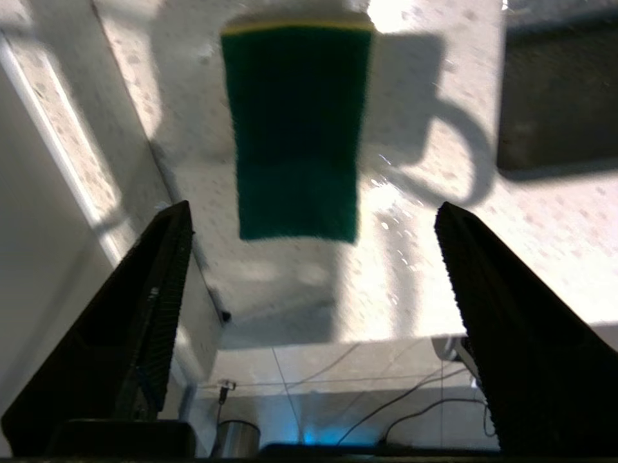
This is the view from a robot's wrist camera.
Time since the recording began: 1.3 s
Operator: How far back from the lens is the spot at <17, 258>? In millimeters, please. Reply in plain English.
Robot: The camera sees the spot at <17, 258> at a depth of 133 millimetres.
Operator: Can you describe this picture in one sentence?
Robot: Seen from above between two dark gripper fingers, a dark green, roughly rectangular object with a yellow edge lies on a pale speckled surface, with a tiled floor and cables below.
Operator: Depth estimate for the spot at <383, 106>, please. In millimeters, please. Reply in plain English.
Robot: The spot at <383, 106> sits 187 millimetres from the camera.
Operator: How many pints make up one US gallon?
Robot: 8 pints
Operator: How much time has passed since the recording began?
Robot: 1.3 s
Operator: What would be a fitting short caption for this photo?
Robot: Gripper above a green object on a speckled counter
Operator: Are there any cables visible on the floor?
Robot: Yes, there are.
